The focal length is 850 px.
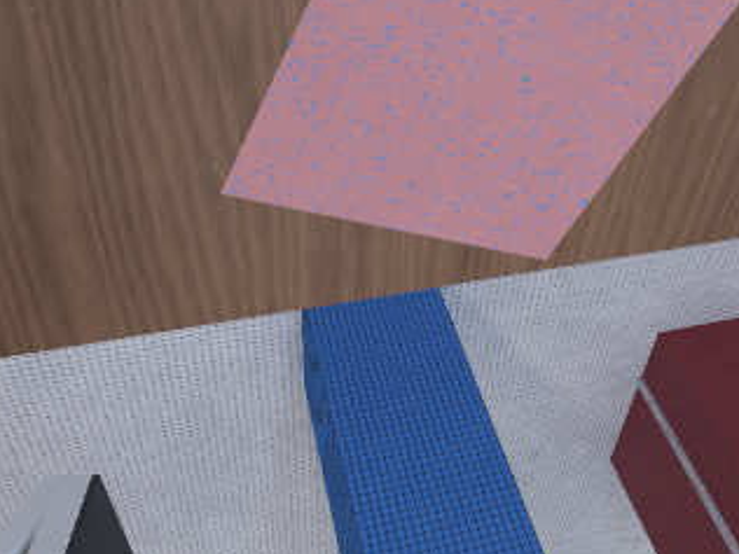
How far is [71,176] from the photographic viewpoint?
1.290 feet

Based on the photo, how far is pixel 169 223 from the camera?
16.78 inches

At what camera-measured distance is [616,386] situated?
2.334 meters

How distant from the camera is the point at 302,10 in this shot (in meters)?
0.357

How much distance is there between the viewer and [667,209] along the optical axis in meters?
0.506

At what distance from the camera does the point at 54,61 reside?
1.150 feet

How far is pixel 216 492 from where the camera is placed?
7.295ft

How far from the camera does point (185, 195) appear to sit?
1.364 ft
